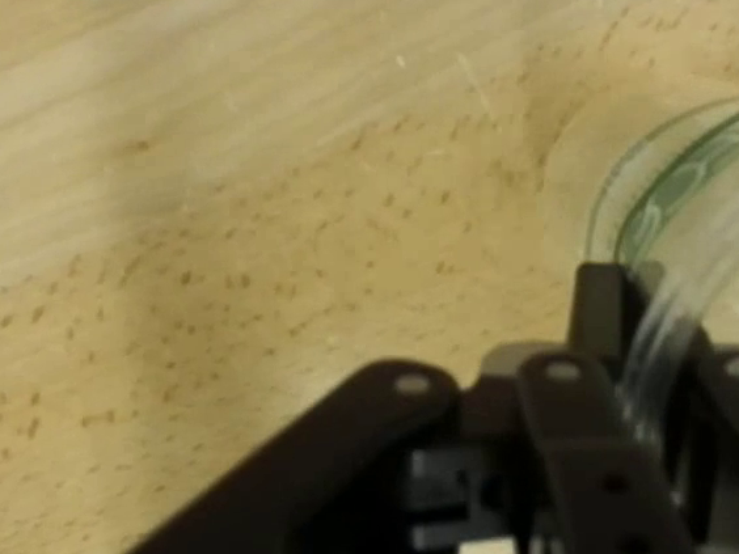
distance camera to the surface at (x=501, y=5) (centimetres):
21.9
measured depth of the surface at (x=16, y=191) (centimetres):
22.7
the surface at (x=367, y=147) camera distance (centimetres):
22.9
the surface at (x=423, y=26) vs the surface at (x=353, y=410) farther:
surface at (x=423, y=26)
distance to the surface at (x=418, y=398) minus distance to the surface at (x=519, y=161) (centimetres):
-10.7
